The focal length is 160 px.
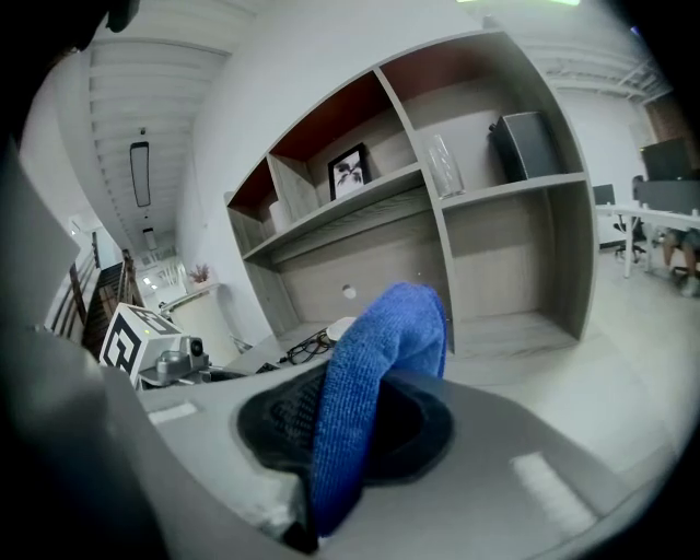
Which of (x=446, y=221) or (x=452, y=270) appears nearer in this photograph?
(x=452, y=270)

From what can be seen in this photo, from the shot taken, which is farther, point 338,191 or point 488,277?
point 338,191

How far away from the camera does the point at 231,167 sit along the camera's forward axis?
2.302 ft

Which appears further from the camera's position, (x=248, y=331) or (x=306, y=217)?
(x=248, y=331)

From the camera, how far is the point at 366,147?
13.67 inches

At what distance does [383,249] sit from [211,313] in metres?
1.256

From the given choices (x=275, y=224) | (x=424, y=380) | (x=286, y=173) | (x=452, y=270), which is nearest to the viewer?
(x=424, y=380)

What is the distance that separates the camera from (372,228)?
1.370ft

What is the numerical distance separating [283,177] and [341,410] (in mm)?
477

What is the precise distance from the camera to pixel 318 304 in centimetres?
62.1

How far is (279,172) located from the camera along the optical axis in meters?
0.359

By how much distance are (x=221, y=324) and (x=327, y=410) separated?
1.400 metres

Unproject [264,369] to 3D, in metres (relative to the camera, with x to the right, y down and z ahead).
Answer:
(-0.231, 0.236, 0.375)

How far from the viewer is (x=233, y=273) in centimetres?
106.7

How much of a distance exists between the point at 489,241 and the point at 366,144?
0.368 metres

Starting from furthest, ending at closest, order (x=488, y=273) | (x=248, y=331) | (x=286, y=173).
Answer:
1. (x=248, y=331)
2. (x=286, y=173)
3. (x=488, y=273)

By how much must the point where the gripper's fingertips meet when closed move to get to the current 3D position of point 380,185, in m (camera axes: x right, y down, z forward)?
(0.054, -0.208, 0.141)

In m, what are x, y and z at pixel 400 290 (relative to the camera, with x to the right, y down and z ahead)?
(0.031, 0.007, 0.101)

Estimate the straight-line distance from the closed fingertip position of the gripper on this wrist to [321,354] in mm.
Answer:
363

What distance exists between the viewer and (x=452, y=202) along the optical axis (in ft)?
0.669

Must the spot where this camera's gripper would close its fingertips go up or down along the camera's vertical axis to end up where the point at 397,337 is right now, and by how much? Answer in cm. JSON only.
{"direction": "up", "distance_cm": 2.3}

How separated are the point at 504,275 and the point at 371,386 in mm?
410

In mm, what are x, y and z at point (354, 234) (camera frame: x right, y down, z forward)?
(9, -126, 450)

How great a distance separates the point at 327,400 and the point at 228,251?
131.0 centimetres

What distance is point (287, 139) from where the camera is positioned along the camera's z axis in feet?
1.017

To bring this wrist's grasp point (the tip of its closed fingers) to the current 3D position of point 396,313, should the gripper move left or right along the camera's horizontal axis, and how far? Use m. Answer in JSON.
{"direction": "right", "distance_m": 0.032}

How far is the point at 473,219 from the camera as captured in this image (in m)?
0.298
